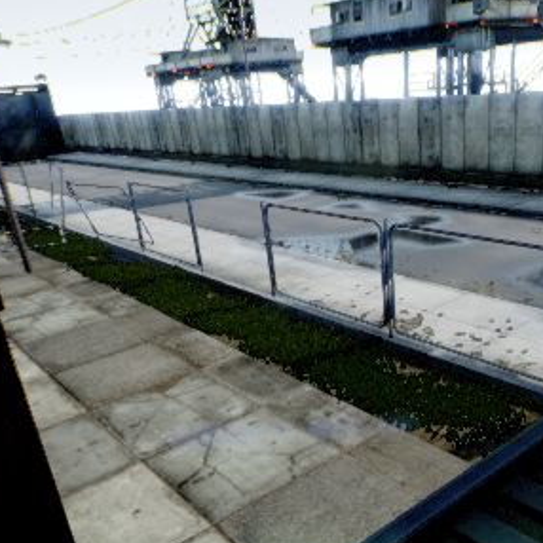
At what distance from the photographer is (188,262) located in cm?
1732

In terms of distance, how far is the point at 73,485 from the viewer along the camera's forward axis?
7.86 metres

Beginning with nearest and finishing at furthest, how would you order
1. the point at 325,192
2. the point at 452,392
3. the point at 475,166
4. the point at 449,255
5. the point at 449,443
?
the point at 449,443 < the point at 452,392 < the point at 449,255 < the point at 475,166 < the point at 325,192

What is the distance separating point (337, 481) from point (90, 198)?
96.1 ft

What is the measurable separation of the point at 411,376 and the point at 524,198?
1433 cm

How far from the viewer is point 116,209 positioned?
2826cm

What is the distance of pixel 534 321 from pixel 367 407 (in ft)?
14.1

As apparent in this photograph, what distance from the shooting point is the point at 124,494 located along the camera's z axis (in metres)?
7.49

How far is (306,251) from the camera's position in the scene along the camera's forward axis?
18547mm

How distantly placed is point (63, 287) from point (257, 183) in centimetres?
1718

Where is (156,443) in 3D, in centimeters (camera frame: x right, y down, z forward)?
(-161, 247, 858)

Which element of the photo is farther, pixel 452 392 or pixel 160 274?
pixel 160 274

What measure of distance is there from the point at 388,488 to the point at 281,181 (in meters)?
25.5

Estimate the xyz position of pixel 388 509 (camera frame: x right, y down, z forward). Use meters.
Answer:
(1.32, 2.70, 6.47)

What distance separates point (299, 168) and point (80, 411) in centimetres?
2610

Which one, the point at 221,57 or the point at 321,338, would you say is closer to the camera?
the point at 321,338

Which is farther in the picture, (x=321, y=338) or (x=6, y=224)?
(x=6, y=224)

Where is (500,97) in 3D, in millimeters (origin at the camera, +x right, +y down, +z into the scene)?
(8663, -6412, 23113)

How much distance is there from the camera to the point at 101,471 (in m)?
8.06

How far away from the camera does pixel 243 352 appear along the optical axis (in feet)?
37.9

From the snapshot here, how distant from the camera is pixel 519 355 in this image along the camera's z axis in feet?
31.8

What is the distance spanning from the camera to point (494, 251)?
1631 cm

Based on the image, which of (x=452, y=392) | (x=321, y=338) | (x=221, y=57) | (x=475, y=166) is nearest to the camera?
(x=452, y=392)
